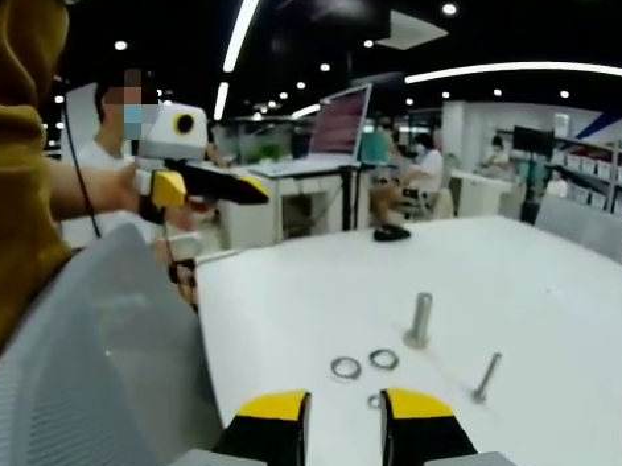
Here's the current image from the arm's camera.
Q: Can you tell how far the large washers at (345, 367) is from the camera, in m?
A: 0.272 m
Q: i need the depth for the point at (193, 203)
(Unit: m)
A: 0.296 m
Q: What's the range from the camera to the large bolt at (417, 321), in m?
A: 0.294 m
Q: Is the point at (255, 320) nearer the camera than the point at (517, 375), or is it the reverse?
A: the point at (517, 375)
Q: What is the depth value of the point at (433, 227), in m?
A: 0.810 m
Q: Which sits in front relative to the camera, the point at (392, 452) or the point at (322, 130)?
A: the point at (392, 452)
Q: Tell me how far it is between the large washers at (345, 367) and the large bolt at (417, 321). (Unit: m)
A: 0.100 m
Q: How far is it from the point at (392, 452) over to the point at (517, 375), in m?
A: 0.286 m
